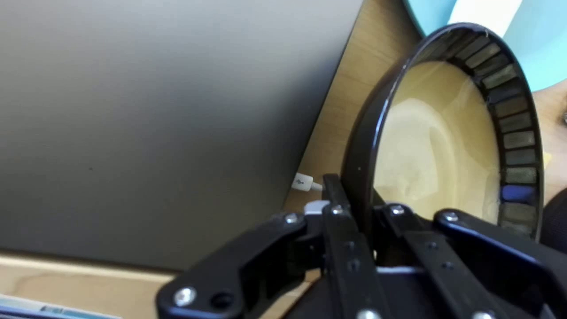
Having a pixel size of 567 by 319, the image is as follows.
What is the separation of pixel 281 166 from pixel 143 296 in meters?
0.114

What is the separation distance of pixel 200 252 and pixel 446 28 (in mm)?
185

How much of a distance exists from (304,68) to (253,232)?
113 millimetres

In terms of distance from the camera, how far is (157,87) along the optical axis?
167mm

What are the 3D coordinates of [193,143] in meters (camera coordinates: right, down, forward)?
(-0.051, -0.010, 0.181)

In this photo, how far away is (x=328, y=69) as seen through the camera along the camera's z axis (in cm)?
19.4

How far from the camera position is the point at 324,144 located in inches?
9.04

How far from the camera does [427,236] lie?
10.2 centimetres

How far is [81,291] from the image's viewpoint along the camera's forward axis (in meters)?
0.184

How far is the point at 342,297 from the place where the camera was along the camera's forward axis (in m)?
0.074

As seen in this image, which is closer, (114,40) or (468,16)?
(114,40)

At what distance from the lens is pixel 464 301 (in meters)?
0.073

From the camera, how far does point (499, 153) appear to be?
0.762ft

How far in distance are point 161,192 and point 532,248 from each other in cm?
16.8

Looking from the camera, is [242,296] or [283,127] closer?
[242,296]

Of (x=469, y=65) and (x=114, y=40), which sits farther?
(x=469, y=65)

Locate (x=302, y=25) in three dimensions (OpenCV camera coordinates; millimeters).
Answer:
(9, -76, 182)

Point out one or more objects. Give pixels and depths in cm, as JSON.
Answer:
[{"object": "bowl", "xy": [436, 141], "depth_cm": 21.8}, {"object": "plate", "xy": [546, 57], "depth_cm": 27.9}, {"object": "laptop", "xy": [155, 133], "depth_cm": 17.3}]
